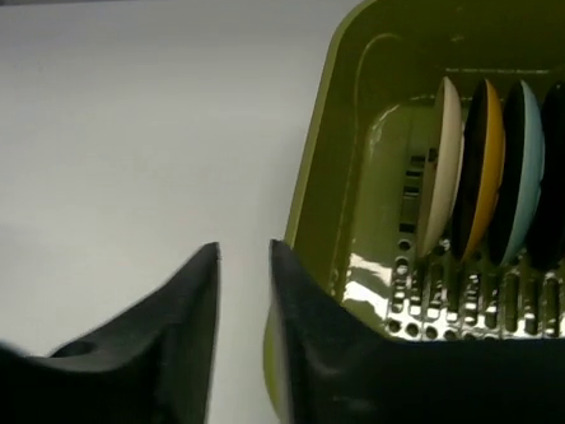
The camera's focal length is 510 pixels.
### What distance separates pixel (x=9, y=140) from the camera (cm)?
about 68.5 cm

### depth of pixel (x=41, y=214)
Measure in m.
about 0.617 m

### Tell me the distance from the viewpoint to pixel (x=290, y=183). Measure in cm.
about 55.5 cm

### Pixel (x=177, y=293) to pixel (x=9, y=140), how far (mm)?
about 696 mm

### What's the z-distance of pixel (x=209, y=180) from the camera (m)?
about 0.582 m

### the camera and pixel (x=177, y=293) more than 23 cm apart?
no

